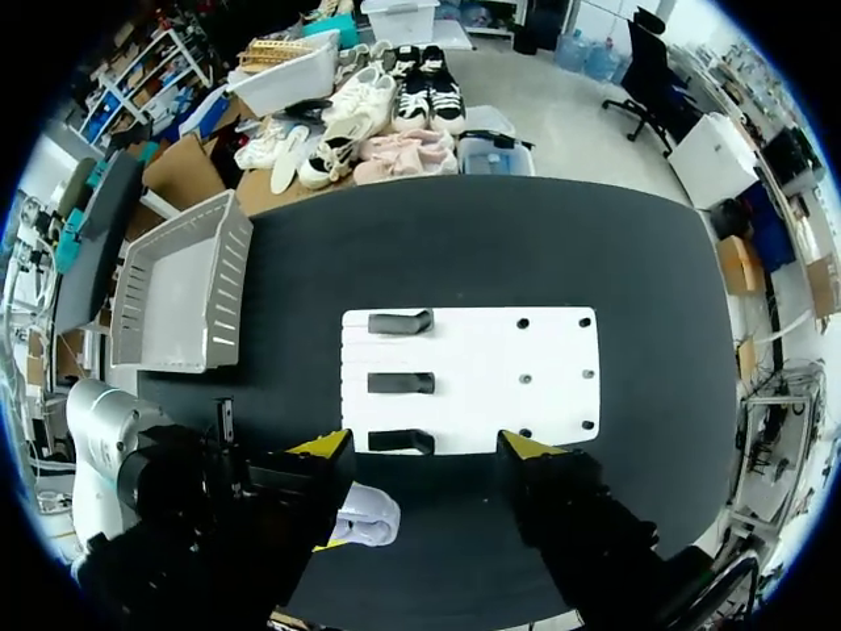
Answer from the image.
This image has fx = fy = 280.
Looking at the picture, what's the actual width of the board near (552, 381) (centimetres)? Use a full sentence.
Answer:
The board near (552, 381) is roughly 16.1cm across.
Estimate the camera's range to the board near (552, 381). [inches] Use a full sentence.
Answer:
The board near (552, 381) lies at roughly 11.2in from the camera.
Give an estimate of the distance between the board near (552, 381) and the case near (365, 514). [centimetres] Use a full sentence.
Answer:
The estimated distance from the case near (365, 514) to the board near (552, 381) is 24.1cm.
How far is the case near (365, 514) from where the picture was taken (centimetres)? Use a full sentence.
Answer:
The range from the camera to the case near (365, 514) is 12.2cm.
